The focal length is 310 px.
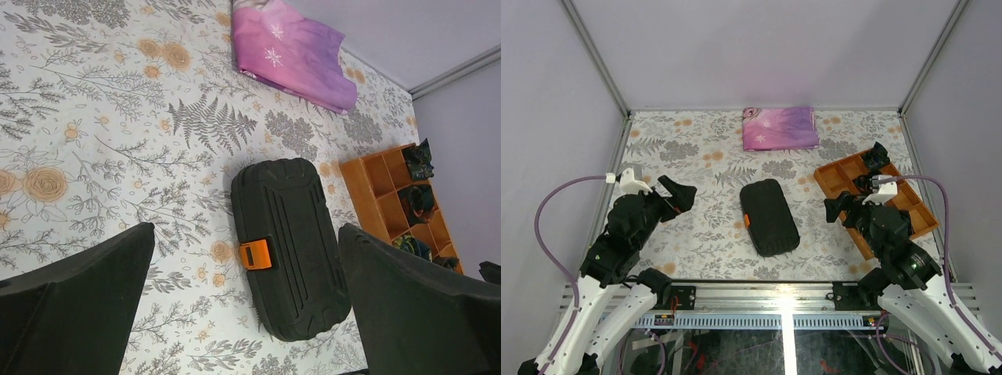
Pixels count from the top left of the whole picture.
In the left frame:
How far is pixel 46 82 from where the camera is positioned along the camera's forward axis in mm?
344

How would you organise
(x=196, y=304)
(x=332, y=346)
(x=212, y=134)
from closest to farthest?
(x=196, y=304)
(x=212, y=134)
(x=332, y=346)

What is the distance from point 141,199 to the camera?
37.4 cm

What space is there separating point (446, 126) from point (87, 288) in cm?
100.4

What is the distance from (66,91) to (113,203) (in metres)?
0.144

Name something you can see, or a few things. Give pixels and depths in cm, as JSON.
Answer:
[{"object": "case", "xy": [289, 246], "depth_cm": 40.5}]

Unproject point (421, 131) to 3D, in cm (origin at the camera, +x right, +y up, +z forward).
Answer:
(51.4, 18.1, 91.2)

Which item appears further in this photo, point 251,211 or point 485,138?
point 485,138

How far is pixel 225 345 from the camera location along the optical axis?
389mm

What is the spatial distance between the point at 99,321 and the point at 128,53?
41.0 cm

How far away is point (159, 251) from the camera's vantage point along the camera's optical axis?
371mm

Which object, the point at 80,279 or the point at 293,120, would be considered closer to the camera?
the point at 80,279

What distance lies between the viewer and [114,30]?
0.408m

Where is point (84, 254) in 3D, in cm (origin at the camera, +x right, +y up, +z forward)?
(-5.6, -2.1, 10.1)

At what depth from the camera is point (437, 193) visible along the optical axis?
0.842 metres

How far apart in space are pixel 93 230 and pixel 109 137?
11.6cm

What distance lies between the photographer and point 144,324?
1.118 ft

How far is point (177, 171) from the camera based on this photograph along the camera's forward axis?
1.349 ft
